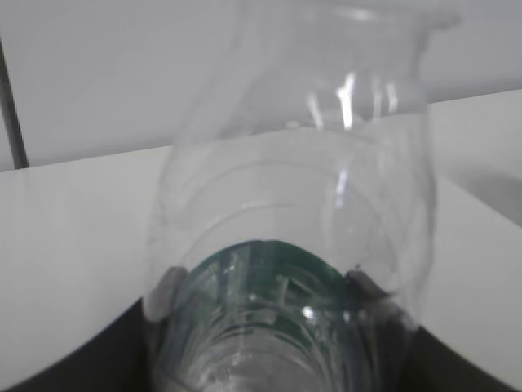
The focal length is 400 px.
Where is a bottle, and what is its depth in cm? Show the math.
Position in the image: (294, 188)
Edges: (160, 188), (434, 210)
Apparent size = sqrt((434 - 160)^2 + (210 - 188)^2) = 275 px
Actual size ≈ 20.0 cm
Depth = focal length * actual size / apparent size = 400 * 20.0 / 275 = 29.1 cm
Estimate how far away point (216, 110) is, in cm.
35.2
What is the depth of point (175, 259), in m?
0.226
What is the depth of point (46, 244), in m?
0.225
